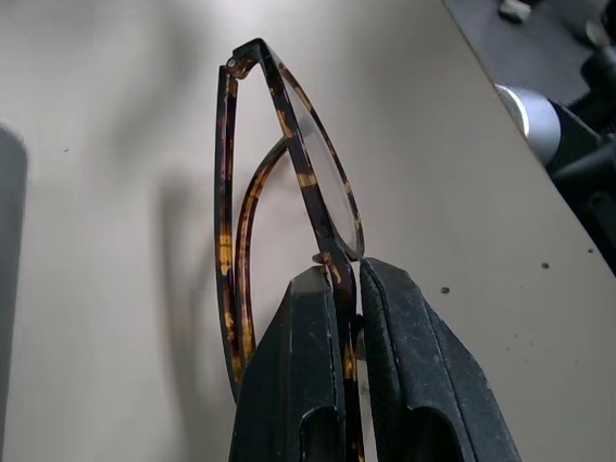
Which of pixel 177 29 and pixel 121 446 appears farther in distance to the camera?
pixel 177 29

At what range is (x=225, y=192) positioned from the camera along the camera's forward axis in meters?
0.126

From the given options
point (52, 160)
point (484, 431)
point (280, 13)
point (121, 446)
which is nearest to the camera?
point (484, 431)

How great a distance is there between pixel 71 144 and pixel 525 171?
160mm

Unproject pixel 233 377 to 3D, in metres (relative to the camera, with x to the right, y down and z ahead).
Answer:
(-0.019, 0.037, 0.106)

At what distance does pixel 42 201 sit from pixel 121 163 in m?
0.025

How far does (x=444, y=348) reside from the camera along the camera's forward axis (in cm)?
6.9

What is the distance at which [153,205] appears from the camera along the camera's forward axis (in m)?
0.129

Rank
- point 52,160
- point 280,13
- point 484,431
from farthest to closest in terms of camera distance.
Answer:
point 280,13 → point 52,160 → point 484,431

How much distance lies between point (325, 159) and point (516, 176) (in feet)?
0.258

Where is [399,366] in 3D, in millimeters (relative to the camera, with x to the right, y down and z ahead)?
(14, 21, 65)

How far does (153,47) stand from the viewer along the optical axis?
0.159 m

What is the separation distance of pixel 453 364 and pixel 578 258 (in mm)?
108

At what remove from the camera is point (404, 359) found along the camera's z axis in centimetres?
6.6

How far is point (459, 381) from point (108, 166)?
118 mm

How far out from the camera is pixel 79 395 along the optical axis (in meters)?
0.103

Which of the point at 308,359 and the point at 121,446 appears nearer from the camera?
the point at 308,359

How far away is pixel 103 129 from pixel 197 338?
0.252 feet

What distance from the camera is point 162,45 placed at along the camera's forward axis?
6.31 inches

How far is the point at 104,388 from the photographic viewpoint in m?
0.104

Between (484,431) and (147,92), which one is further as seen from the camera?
(147,92)

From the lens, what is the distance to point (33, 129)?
13.5 cm

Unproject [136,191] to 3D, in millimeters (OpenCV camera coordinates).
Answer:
(-53, -12, 131)
